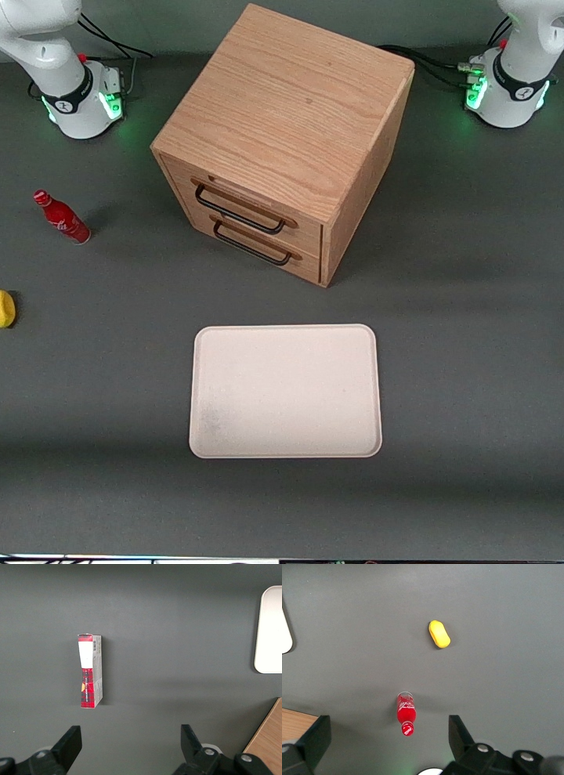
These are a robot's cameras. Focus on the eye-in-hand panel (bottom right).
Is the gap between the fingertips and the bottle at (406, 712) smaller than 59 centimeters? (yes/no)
Yes
